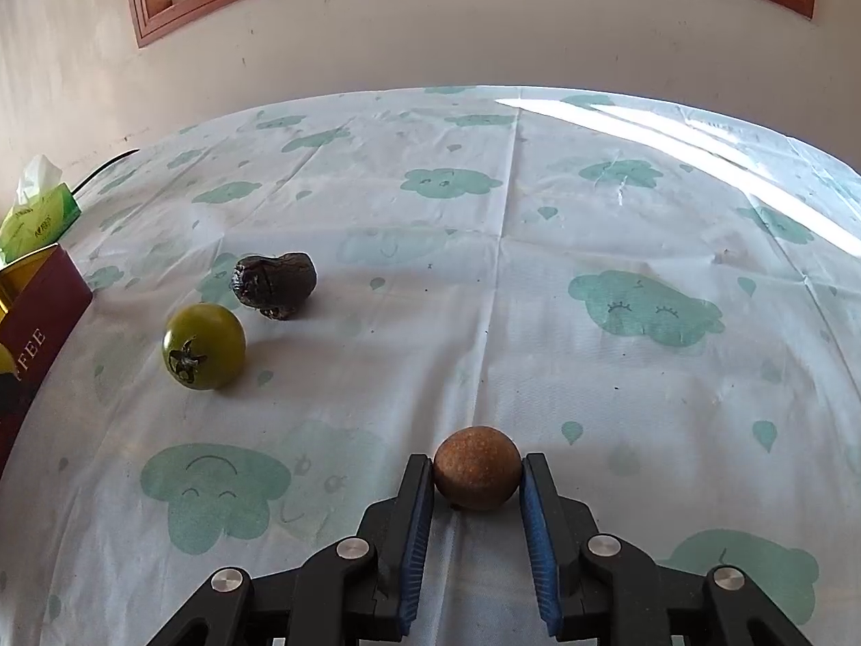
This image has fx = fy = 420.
To correct an aim that landed on the small brown round fruit near (478, 465) when the dark wrinkled fruit near (273, 286) was the target, which way in the image should it move, left or right?
Answer: Left.
Is the x-value of the small brown round fruit near (478, 465) larger than that of the green tomato near (205, 338) in the image?
Answer: Yes.
